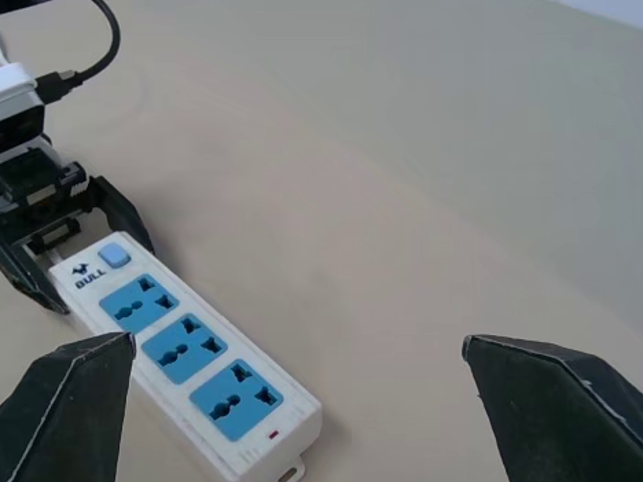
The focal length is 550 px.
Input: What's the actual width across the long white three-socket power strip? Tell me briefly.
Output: The long white three-socket power strip is roughly 2.2 in across.
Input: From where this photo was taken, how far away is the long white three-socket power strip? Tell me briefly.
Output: Along the camera's viewing axis, the long white three-socket power strip is 9.7 in out.
